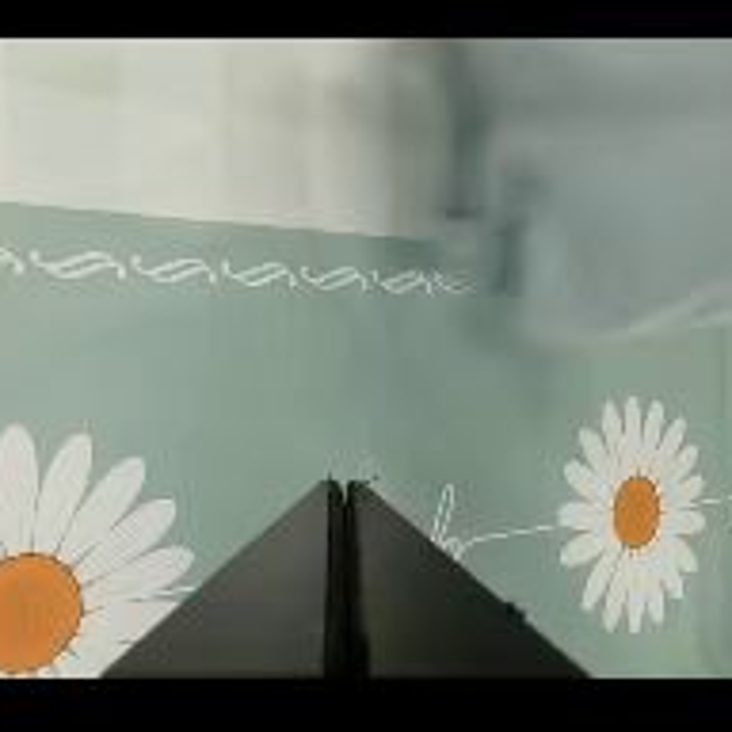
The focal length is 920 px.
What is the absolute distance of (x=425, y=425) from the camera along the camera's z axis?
38.9cm

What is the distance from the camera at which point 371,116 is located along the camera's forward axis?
375 mm

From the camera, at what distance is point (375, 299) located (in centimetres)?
37.5

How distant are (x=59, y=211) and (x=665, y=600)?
36.0 centimetres

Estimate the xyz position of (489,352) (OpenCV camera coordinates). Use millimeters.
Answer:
(56, -6, 413)

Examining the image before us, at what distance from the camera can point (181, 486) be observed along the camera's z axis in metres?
0.323

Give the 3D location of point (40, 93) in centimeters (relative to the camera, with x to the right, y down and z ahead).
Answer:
(-10.6, -8.9, 29.6)

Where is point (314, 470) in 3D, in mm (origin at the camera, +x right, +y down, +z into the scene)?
(-20, 41, 356)

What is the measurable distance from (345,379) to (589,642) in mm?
191

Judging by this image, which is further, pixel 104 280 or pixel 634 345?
pixel 634 345

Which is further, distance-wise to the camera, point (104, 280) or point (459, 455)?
point (459, 455)

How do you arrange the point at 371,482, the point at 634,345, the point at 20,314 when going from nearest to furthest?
the point at 20,314, the point at 371,482, the point at 634,345

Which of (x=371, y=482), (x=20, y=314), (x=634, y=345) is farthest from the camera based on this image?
(x=634, y=345)

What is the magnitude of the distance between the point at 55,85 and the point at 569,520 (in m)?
0.295

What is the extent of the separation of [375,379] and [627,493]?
169mm

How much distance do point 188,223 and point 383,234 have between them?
87 millimetres

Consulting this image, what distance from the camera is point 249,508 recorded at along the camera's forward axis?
0.338 m

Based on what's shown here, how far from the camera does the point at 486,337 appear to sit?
1.350 feet

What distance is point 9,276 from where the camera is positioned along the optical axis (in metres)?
0.290

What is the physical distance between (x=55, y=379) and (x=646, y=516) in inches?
12.26

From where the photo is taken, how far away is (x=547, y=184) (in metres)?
0.436

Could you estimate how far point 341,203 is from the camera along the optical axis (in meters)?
0.366

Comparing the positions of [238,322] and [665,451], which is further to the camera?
[665,451]
